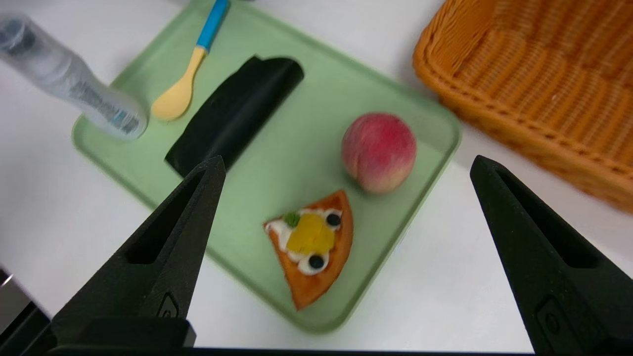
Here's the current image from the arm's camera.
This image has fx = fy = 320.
I'm wondering whether the red peach seen at (x=379, y=151) is less wide than 10 centimetres. Reply YES or NO.
YES
which is nearer, the red peach seen at (x=379, y=151) or the orange basket seen at (x=524, y=61)
the red peach
